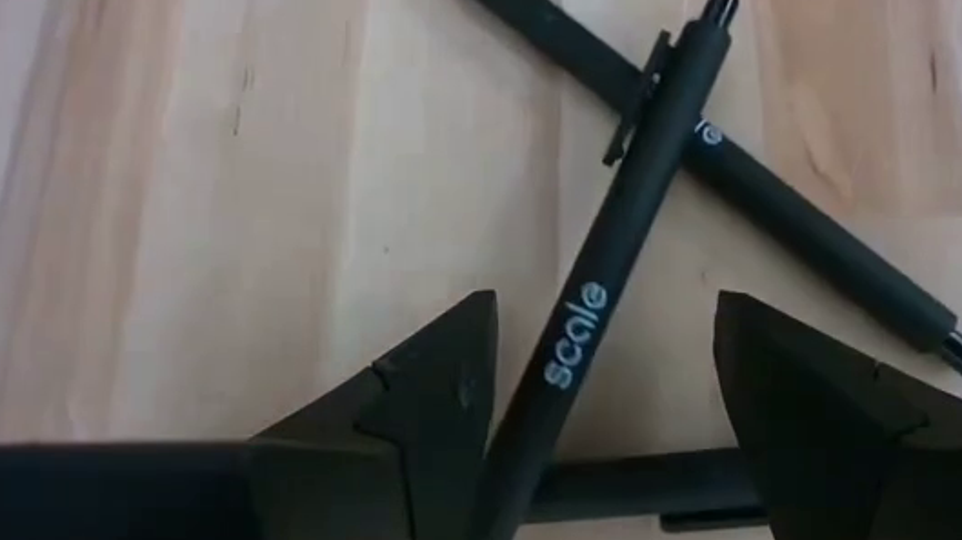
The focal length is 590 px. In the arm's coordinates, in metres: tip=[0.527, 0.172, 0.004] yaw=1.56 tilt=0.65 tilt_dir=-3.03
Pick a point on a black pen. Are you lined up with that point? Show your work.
Black pen: at (917, 317)
Where the gripper would land if lowered straight down: (617, 319)
Offset right in the picture ~ 0.055 m
Offset up in the picture ~ 0.000 m
Picture right, in the arm's axes = (cos(yaw), sin(yaw)) = (cos(1.56), sin(1.56)) = (0.011, 1.000)
Picture up, in the arm's axes = (-sin(yaw), cos(yaw)) = (-1.000, 0.011)
Move = offset right * picture right + offset up * picture up = 0.055 * (0.011, 1.000) + 0.000 * (-1.000, 0.011) = (0.001, 0.055) m
Goal = tip + move = (0.527, 0.172) + (0.001, 0.055) = (0.528, 0.227) m
Length of the move = sqrt(0.001**2 + 0.055**2) = 0.055 m
Lined up (within 0.02 m)? 0.055 >= 0.02, so no
